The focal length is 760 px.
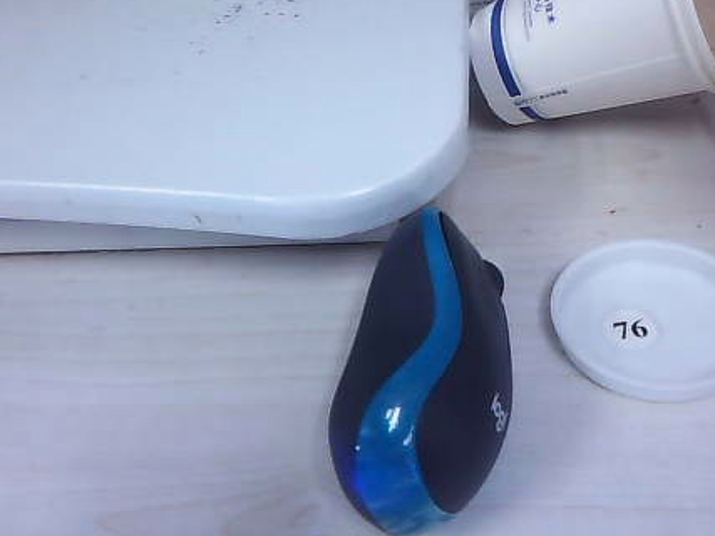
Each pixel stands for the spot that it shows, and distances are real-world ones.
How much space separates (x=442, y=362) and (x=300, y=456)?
69 millimetres

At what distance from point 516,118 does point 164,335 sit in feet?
0.545

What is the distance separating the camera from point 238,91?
0.289 metres

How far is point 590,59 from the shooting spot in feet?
0.917

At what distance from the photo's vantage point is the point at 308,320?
27.6 centimetres

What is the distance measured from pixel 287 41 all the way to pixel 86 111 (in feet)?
0.268

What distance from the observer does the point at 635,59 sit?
0.270m

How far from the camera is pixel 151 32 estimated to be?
1.087 ft

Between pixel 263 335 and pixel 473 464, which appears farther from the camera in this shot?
pixel 263 335

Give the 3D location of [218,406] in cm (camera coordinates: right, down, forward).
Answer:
(-4.5, 4.5, 25.6)

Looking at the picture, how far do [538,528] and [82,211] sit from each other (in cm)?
17.7

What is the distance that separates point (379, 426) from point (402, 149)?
0.103m

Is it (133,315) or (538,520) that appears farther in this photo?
(133,315)

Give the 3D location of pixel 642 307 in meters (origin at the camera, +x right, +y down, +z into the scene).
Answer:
(0.097, 0.013, 0.253)

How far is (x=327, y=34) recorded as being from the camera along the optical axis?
1.016ft

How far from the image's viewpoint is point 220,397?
258 mm

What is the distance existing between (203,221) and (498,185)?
0.125 meters

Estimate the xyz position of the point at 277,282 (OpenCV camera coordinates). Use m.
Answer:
(-0.030, 0.005, 0.292)

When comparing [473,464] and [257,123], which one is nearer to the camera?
[473,464]

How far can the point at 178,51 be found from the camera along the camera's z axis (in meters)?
0.317

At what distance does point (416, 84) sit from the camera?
0.905 feet
